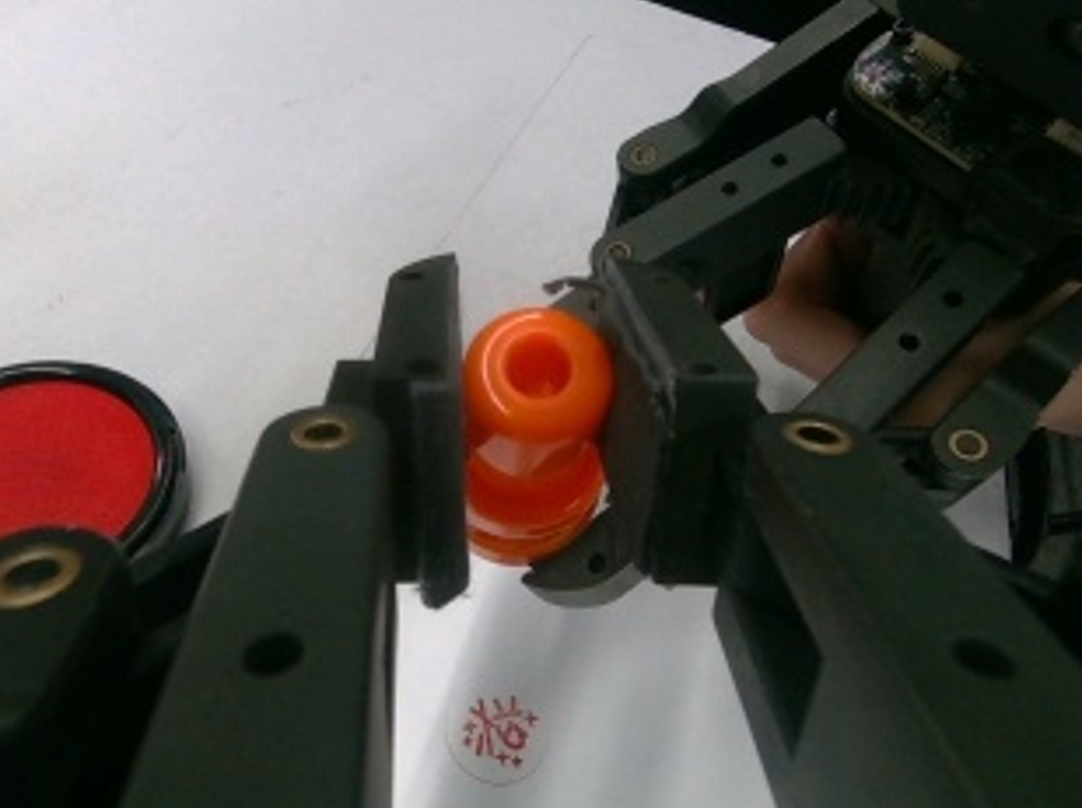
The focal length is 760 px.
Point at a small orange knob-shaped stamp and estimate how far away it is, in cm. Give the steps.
Location: (533, 355)
Edges: (537, 309), (537, 557)
Apparent size = 557 − 309 = 248 px
Physical size ≈ 3.5 cm
Distance from the camera = focal length × physical size / apparent size = 760 × 3.5 / 248 = 10.7 cm
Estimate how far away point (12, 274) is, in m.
0.226
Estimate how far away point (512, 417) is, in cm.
9.8
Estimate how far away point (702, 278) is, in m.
0.144
